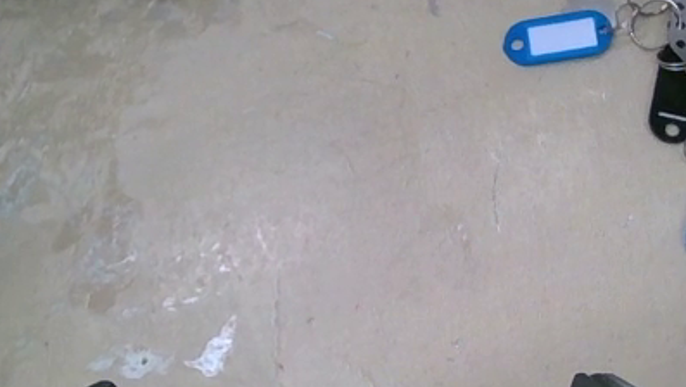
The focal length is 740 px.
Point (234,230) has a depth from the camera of 0.35 m.
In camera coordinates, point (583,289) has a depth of 0.31 m.
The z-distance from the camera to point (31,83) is 0.40 m.
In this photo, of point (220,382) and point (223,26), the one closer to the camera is point (220,382).
